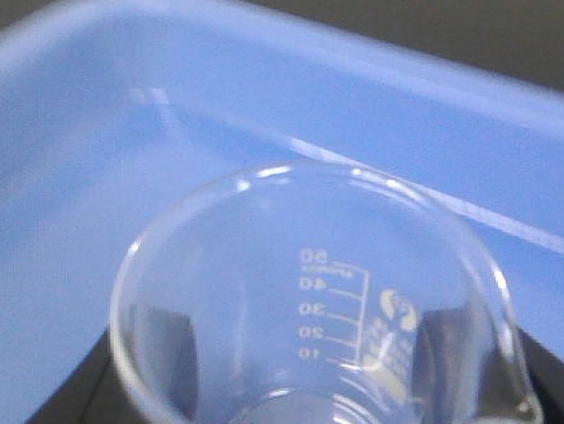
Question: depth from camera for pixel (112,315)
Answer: Approx. 0.092 m

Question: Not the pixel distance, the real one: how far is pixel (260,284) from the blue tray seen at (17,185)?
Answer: Approx. 0.105 m

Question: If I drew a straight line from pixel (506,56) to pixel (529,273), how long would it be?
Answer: Approx. 0.122 m

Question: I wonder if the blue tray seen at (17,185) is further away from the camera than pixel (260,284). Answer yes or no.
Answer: Yes

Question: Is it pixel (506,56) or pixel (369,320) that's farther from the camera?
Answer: Pixel (506,56)

